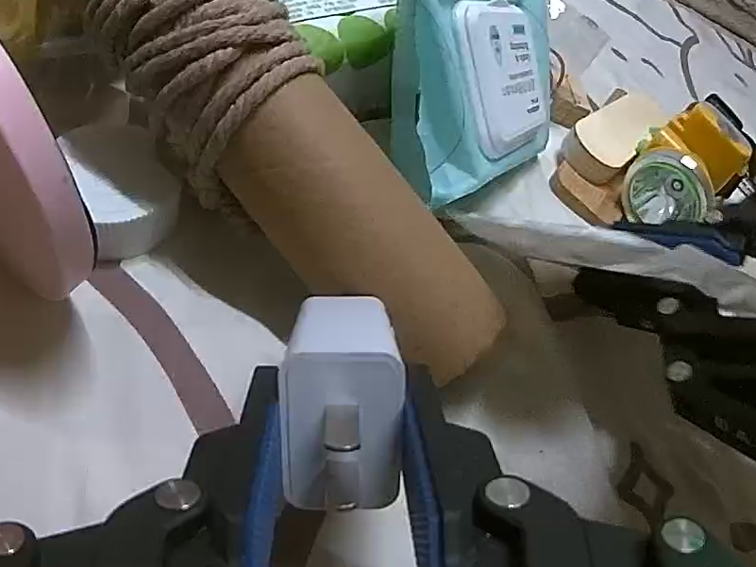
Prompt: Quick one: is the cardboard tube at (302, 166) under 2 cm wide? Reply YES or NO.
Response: NO.

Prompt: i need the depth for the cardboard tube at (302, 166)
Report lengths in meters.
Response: 0.153 m.

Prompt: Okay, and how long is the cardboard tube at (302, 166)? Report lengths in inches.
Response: 3.5 in.

